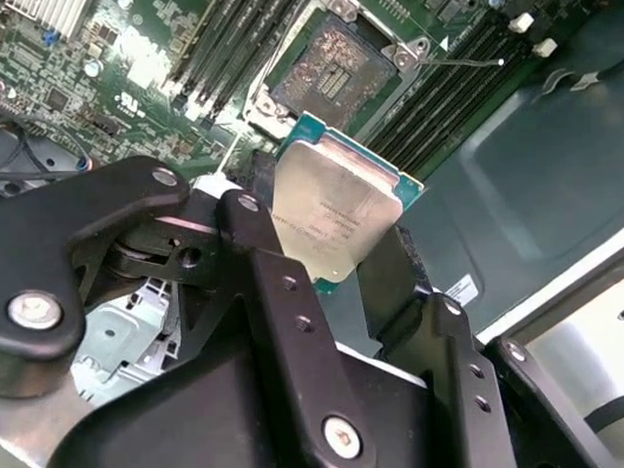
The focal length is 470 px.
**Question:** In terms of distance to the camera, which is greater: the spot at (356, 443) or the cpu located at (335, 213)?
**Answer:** The cpu located at (335, 213).

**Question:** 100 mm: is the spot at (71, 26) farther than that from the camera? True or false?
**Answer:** True.

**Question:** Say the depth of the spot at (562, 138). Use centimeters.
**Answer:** Roughly 23.8 cm.

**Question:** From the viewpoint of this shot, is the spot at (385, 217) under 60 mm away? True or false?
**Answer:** False.

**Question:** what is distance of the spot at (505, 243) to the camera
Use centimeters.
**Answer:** Roughly 22.7 cm.

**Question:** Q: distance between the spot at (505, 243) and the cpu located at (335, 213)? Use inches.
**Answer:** Roughly 4.6 in.

